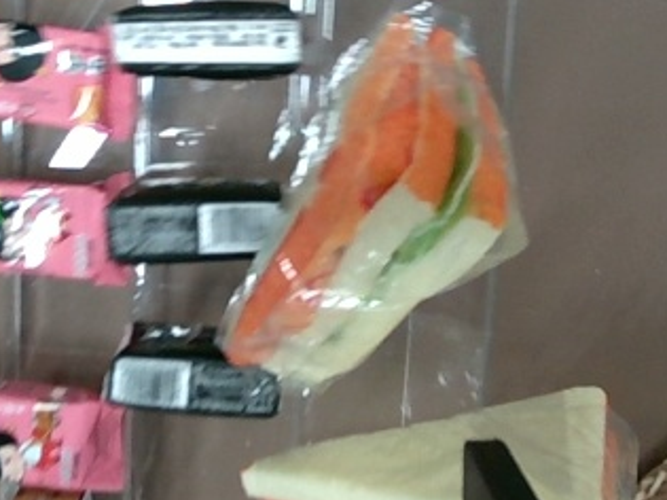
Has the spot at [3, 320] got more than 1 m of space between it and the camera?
no
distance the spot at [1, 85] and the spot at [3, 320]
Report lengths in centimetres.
16.1 cm
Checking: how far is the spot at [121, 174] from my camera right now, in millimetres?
418 mm
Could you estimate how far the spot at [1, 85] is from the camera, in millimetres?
388 mm
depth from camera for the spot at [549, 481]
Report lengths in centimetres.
28.6 cm
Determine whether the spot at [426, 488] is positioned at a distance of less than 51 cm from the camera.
yes
